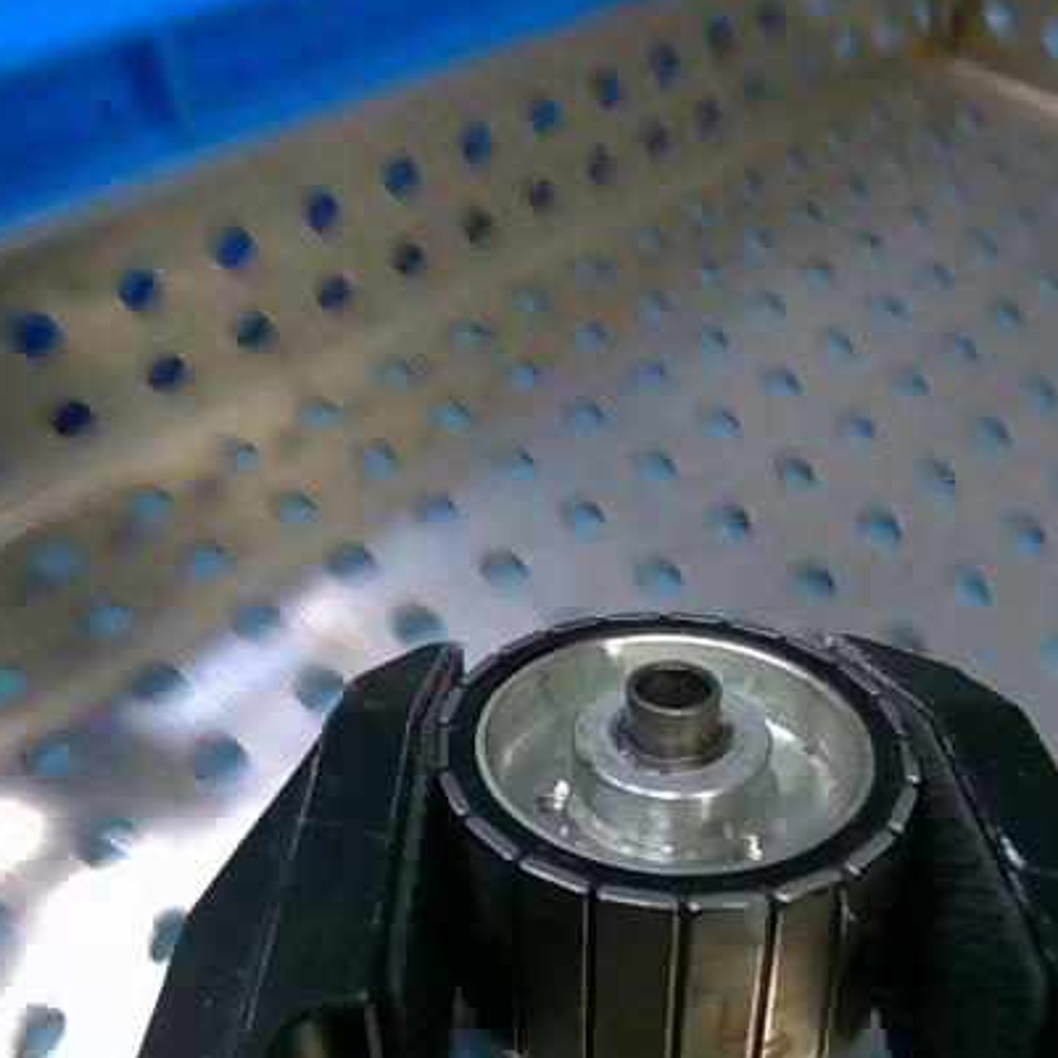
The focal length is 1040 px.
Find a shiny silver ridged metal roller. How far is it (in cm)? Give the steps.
Pixel: (682, 795)
Opposite edges: (468, 865), (893, 865)
Apparent size = 893 - 468 = 425 px
Physical size ≈ 2.8 cm
Distance = focal length · physical size / apparent size = 1040 · 2.8 / 425 = 6.9 cm
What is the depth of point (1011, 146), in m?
0.23
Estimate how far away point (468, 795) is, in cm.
7.3
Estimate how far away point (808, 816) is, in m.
0.07
